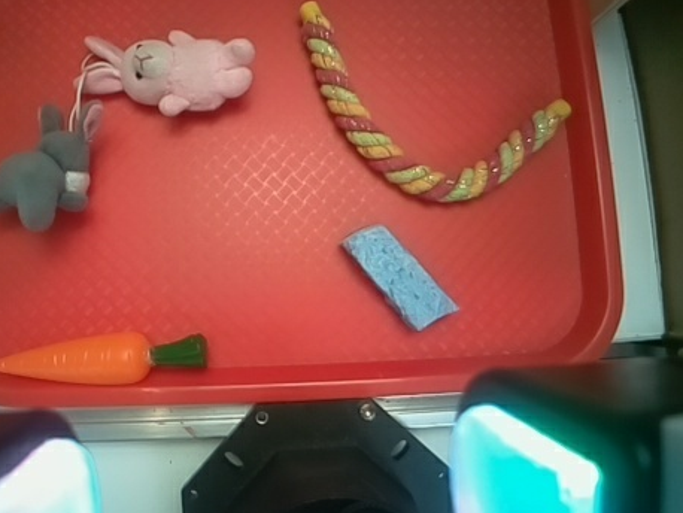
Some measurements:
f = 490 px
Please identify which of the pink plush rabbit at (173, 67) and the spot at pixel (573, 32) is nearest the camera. pink plush rabbit at (173, 67)
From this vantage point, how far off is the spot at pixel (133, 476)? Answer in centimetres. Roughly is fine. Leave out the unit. 28
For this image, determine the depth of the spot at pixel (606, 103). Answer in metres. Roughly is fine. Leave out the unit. 0.35
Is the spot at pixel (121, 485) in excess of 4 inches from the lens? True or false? True
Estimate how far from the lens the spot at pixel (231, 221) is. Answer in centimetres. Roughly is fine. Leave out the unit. 30
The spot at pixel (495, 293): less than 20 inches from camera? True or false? True
